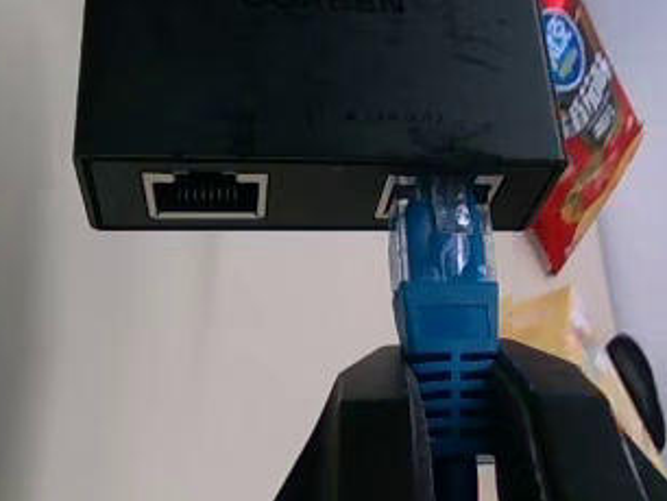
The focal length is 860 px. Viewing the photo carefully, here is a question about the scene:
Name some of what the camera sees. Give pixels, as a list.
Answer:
- blue cable [443, 297]

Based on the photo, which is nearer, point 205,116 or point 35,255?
point 205,116

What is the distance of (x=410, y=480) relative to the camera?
0.069m

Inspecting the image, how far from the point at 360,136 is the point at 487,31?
2.4 cm

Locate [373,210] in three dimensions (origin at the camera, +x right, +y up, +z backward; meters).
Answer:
(0.006, 0.005, -0.117)

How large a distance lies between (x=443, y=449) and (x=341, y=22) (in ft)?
0.187

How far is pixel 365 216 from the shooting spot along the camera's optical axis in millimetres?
119

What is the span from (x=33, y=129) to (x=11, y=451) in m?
0.088

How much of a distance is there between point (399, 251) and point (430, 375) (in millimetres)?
17

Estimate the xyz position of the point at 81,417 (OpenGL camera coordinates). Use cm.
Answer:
(-6.4, -4.3, -21.9)

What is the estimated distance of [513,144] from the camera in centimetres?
10.7

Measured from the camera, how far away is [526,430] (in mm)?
76

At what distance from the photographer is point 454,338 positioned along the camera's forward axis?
9.6cm

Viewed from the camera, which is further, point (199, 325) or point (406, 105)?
point (199, 325)

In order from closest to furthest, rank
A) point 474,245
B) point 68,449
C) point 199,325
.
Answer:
1. point 474,245
2. point 68,449
3. point 199,325

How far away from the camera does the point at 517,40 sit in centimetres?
11.5

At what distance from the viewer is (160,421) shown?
0.241m

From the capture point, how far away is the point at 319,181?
11.3 centimetres
